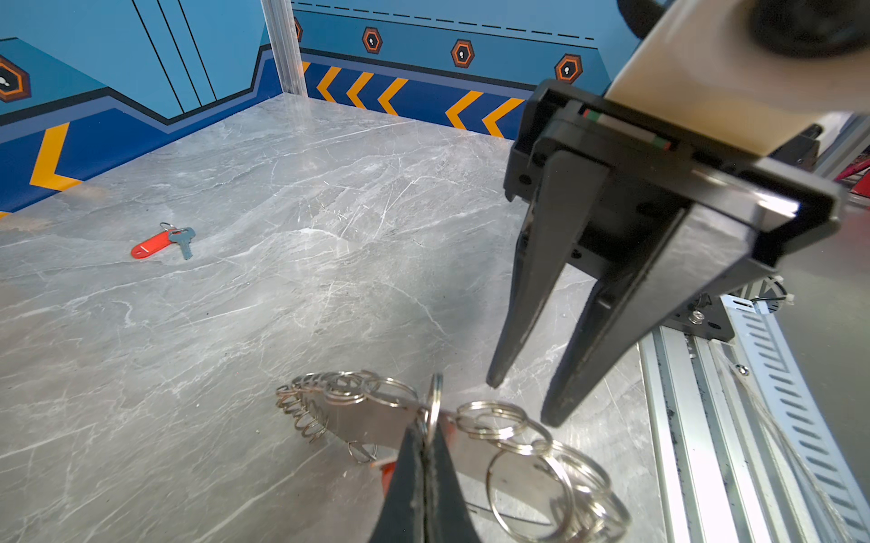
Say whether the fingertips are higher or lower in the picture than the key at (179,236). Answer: lower
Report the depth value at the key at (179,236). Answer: approximately 34.9 cm
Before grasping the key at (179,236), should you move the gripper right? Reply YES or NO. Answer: NO
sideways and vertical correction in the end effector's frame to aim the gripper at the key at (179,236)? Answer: left 27.5 cm; down 4.1 cm
